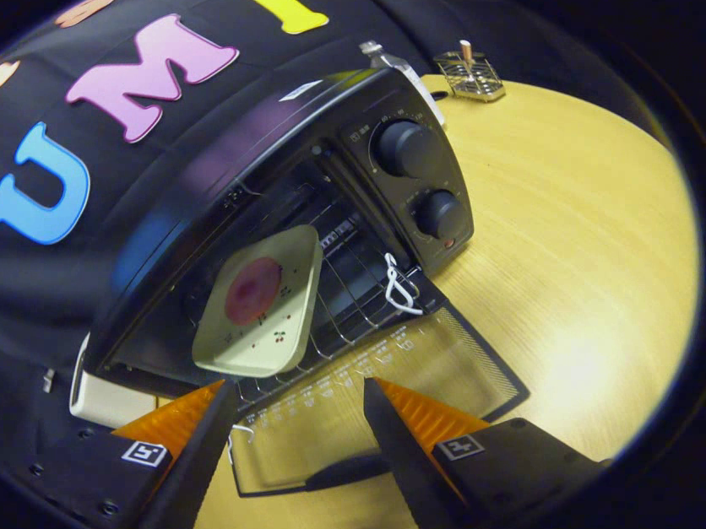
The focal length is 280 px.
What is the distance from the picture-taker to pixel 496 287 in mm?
220

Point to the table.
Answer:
(574, 240)

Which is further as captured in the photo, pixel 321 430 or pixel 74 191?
pixel 74 191

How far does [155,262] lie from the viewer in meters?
0.120

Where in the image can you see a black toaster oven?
(287,172)

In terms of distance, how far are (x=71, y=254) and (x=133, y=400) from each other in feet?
1.629

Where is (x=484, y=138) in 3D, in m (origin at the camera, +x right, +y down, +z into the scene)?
(0.194, -0.199, 0.318)

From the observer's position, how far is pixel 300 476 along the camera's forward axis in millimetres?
189

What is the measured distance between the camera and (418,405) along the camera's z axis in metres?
0.110

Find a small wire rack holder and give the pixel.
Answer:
(469, 75)

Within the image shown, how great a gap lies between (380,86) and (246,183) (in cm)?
9.1

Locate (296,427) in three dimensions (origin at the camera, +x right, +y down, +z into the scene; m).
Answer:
(-0.047, 0.186, 0.227)

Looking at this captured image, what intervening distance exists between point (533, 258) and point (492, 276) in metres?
0.046

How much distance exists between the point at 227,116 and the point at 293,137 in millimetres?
569

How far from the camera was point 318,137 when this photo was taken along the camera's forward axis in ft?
0.389

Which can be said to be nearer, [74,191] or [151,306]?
[151,306]

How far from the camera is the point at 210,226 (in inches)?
4.78

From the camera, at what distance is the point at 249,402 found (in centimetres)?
22.4

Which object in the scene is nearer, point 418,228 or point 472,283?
point 418,228

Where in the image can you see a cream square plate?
(262, 303)

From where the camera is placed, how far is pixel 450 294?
0.239 m
